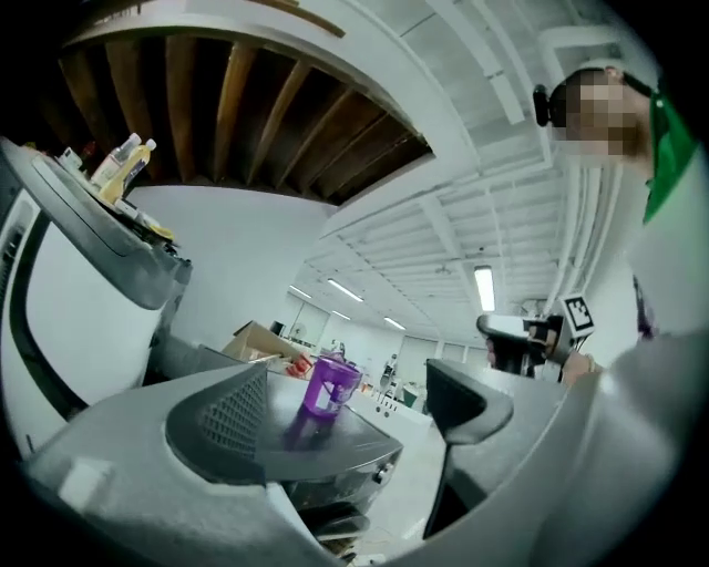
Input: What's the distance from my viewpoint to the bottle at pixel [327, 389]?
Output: 0.46 m
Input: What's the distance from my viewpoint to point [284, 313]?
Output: 7.18 m
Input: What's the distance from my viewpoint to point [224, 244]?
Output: 1.24 m
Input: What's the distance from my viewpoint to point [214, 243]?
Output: 1.18 m
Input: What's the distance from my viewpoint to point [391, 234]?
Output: 2.33 m
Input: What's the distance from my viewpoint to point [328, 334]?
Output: 7.75 m
